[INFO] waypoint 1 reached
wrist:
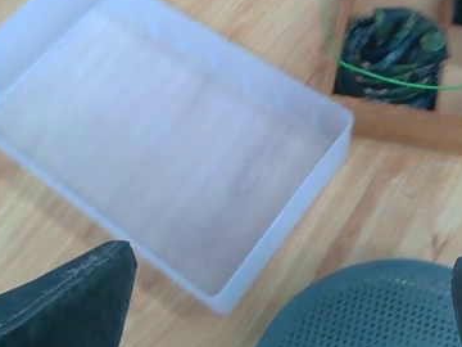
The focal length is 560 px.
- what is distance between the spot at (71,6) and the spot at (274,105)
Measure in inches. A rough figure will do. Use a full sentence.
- The spot at (71,6) and the spot at (274,105) sit about 8 inches from each other.
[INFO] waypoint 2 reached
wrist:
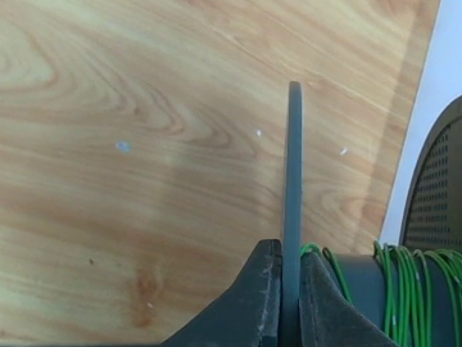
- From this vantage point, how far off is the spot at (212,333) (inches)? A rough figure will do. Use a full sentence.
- The spot at (212,333) lies at roughly 3 inches from the camera.
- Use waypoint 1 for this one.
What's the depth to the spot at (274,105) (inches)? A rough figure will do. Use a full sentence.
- The camera sees the spot at (274,105) at a depth of 19 inches.
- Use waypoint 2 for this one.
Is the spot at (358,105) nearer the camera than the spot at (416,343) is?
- nope
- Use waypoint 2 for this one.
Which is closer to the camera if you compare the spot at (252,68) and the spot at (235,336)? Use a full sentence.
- Of the spot at (252,68) and the spot at (235,336), the one in front from the camera's view is the spot at (235,336).
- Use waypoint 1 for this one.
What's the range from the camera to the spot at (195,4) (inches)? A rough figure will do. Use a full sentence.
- Relative to the camera, the spot at (195,4) sits at a depth of 21 inches.
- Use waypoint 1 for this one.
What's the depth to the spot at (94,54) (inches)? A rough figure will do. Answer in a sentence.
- The camera's distance to the spot at (94,54) comes out to 21 inches.
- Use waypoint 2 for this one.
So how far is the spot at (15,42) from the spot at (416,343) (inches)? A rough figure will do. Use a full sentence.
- Taking depth into account, the spot at (15,42) and the spot at (416,343) are 9 inches apart.
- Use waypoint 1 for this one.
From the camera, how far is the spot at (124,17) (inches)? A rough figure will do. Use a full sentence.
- Relative to the camera, the spot at (124,17) sits at a depth of 21 inches.
